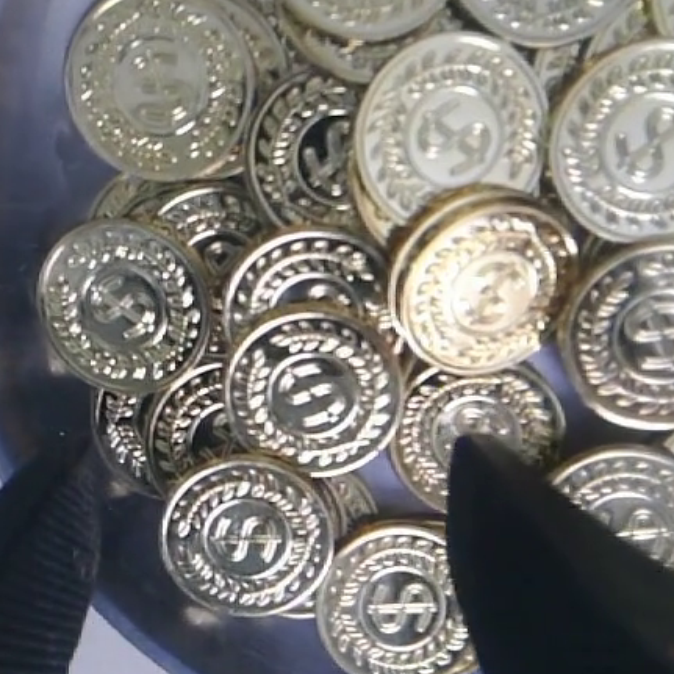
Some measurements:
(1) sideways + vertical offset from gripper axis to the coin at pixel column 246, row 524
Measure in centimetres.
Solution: 0.5 centimetres left and 2.5 centimetres down
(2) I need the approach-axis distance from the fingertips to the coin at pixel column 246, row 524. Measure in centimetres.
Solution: 2.5 centimetres
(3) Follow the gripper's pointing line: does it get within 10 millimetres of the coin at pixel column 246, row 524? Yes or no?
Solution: no
